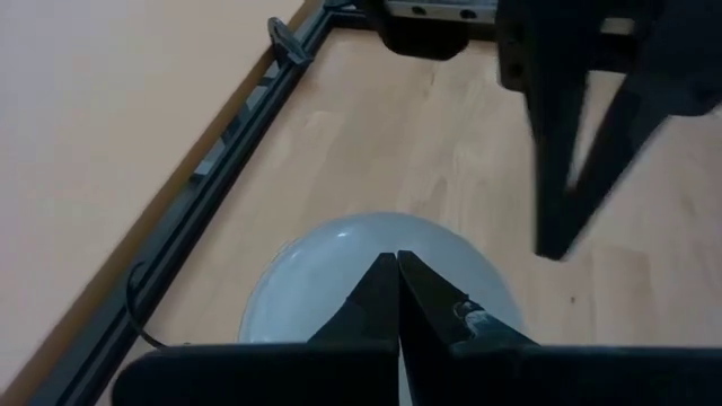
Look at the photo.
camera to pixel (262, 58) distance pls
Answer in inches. 19.8 inches.
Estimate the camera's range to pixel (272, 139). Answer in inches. About 16.2 inches.
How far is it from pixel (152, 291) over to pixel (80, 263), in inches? About 3.7 inches.
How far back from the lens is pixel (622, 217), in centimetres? Approximately 32.0 centimetres.
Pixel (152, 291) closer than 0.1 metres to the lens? no
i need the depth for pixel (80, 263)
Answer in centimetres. Roughly 33.6 centimetres.
